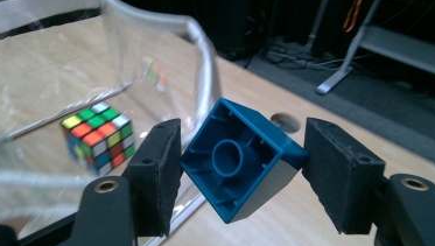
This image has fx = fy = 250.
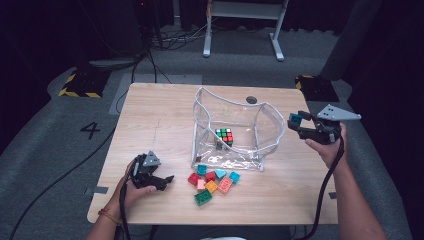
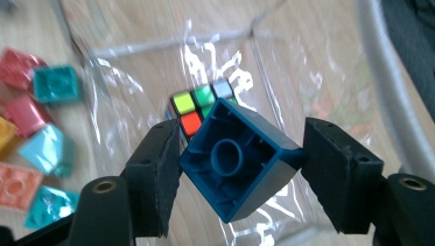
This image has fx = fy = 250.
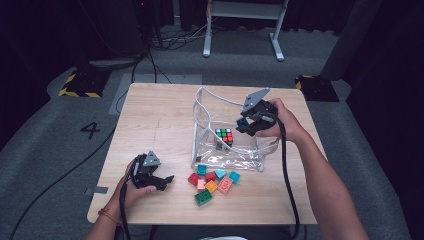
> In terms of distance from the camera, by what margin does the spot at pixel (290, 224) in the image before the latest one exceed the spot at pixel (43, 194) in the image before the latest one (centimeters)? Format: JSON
{"estimate_cm": 6.0}
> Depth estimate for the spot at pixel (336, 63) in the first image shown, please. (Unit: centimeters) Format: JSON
{"estimate_cm": 196.8}
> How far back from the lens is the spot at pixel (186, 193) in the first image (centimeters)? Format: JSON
{"estimate_cm": 30.0}
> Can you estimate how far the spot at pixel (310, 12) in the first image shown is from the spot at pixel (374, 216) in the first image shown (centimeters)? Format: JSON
{"estimate_cm": 225.6}
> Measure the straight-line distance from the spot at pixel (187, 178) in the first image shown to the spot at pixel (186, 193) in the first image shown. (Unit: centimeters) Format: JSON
{"estimate_cm": 2.2}
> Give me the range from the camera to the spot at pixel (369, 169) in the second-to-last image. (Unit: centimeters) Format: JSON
{"estimate_cm": 6.5}
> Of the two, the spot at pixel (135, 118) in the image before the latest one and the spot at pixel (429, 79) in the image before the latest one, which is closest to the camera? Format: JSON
{"estimate": "spot at pixel (135, 118) in the image before the latest one"}
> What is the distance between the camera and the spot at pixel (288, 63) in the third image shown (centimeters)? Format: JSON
{"estimate_cm": 31.6}
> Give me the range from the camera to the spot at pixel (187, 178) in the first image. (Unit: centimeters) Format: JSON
{"estimate_cm": 31.7}
